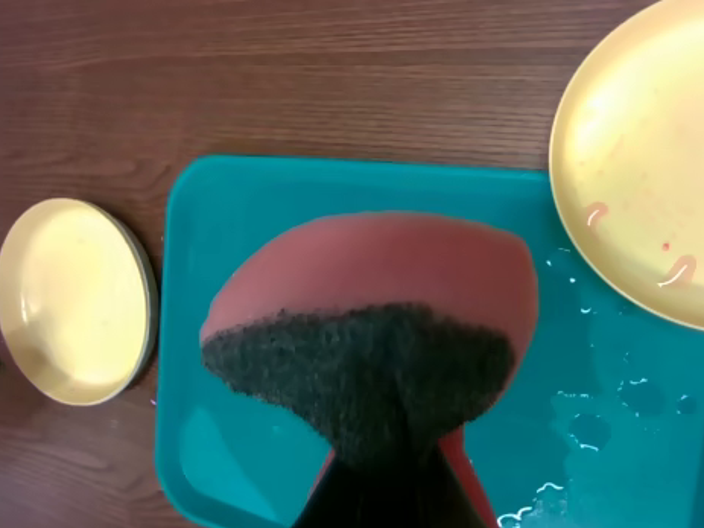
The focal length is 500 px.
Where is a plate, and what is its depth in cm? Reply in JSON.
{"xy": [76, 297], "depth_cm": 45.6}
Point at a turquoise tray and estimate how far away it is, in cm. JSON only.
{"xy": [602, 448], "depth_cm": 30.7}
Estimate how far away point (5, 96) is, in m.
0.487
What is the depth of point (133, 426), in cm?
45.0
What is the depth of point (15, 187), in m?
0.489
